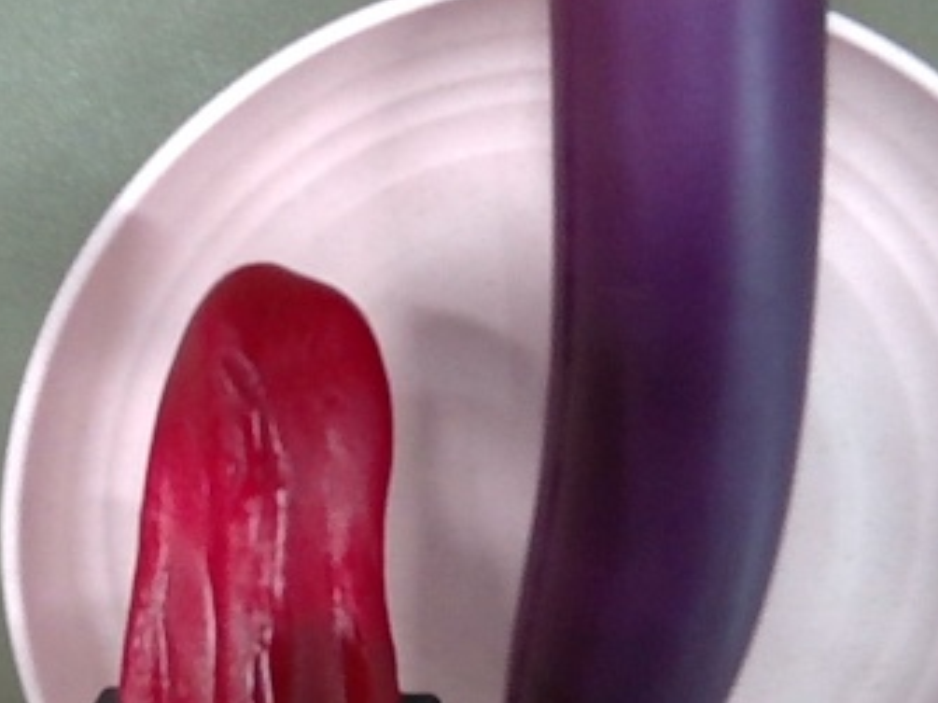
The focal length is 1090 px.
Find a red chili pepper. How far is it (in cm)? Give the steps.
Pixel: (259, 687)
Edge pixels: (125, 652), (394, 663)
Apparent size = sqrt((394 - 125)^2 + (663 - 652)^2) = 269 px
Physical size: about 3.4 cm
Distance from the camera = focal length * physical size / apparent size = 1090 * 3.4 / 269 = 13.8 cm
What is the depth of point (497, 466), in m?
0.207
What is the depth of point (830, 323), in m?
0.198
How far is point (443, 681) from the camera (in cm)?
21.6
